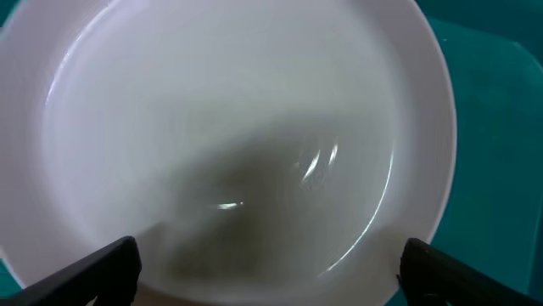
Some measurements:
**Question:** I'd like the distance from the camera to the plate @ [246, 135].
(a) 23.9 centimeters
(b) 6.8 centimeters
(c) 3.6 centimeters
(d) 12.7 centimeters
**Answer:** (d) 12.7 centimeters

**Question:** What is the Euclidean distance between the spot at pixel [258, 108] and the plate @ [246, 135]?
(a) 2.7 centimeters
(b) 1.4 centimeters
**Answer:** (b) 1.4 centimeters

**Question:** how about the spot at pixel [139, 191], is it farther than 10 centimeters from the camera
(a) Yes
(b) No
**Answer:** (a) Yes

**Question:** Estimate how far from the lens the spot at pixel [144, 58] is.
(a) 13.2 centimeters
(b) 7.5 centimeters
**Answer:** (a) 13.2 centimeters

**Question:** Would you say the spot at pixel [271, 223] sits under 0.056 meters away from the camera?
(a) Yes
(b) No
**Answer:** (b) No

